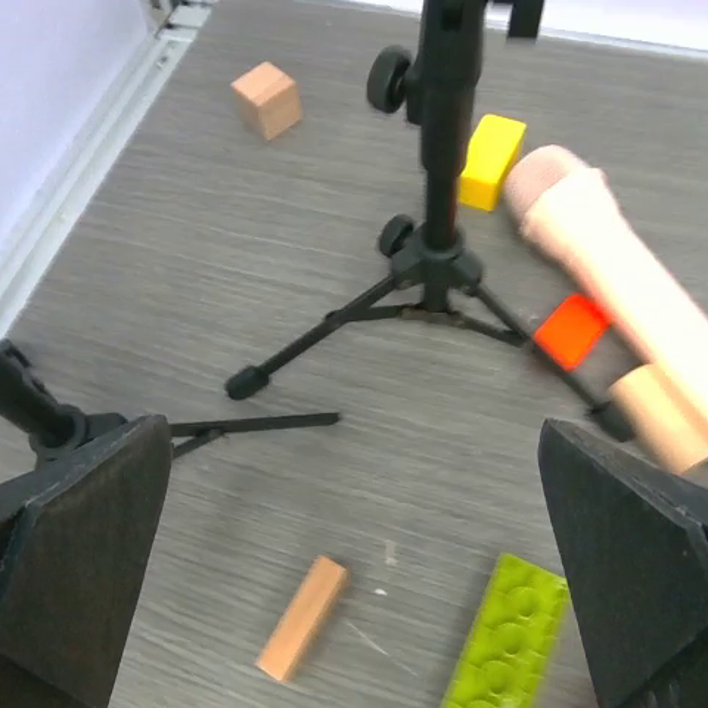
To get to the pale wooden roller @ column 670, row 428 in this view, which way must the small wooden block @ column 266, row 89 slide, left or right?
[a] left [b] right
b

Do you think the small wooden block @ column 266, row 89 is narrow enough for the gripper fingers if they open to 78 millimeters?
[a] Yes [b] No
a

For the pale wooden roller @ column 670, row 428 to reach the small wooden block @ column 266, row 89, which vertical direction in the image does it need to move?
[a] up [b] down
a

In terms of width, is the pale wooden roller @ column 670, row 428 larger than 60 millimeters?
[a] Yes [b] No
b

